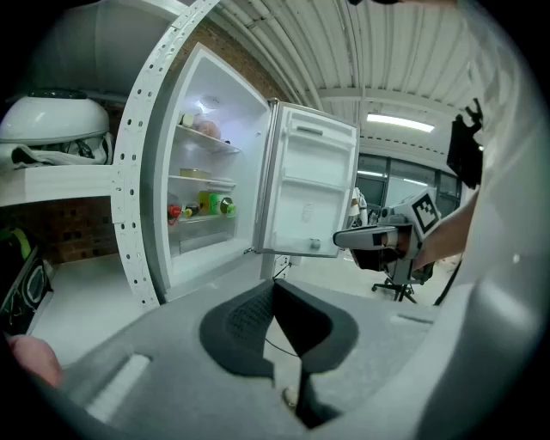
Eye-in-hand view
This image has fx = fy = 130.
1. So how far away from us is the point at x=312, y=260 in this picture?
2096 mm.
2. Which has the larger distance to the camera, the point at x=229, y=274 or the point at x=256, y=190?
The point at x=256, y=190.
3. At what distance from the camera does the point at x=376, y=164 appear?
3183 mm.
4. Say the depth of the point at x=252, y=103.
510 mm.
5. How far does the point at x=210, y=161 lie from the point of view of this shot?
784 mm.
